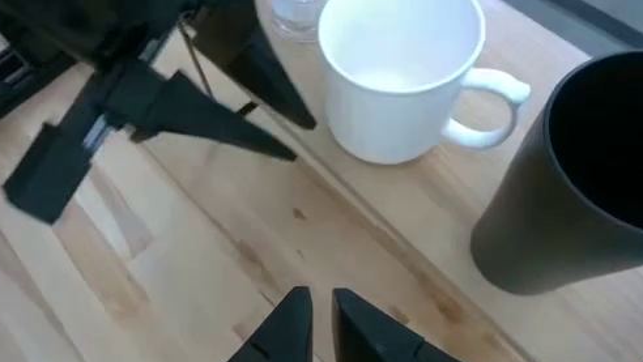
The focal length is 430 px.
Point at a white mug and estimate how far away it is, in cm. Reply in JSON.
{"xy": [401, 45], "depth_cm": 26.7}
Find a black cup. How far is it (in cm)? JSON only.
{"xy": [637, 194], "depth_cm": 19.6}
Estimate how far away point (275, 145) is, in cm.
20.9
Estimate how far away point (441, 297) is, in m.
0.406
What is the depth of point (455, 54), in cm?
23.1
